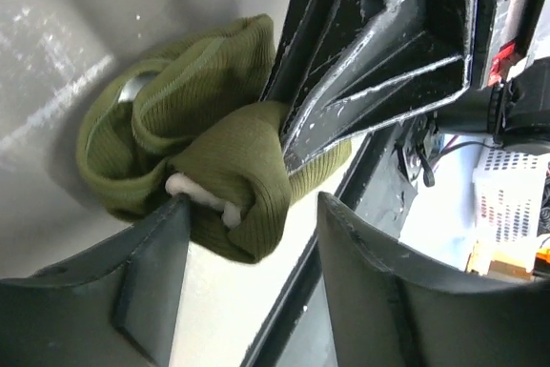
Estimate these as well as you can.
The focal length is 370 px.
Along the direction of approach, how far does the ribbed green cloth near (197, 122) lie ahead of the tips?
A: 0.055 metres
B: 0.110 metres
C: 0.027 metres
C
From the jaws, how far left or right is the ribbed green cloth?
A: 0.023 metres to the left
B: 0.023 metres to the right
A
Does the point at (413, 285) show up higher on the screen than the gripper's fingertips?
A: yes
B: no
B
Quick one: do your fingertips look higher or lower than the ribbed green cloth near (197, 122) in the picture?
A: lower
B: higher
A
